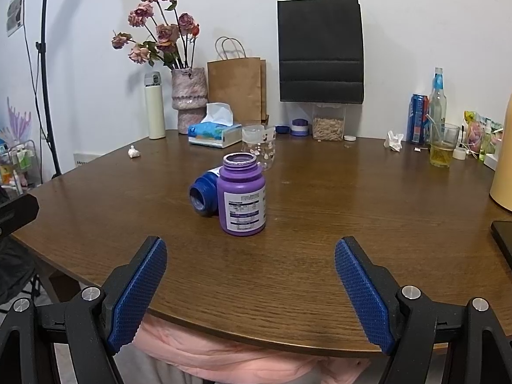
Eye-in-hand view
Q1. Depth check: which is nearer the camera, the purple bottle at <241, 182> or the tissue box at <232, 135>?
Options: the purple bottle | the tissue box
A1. the purple bottle

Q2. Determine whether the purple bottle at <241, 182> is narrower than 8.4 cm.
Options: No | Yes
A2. Yes

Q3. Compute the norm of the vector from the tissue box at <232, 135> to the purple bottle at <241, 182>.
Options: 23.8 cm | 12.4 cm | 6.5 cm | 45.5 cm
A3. 45.5 cm

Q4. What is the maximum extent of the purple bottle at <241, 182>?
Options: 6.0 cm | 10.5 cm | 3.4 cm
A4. 10.5 cm

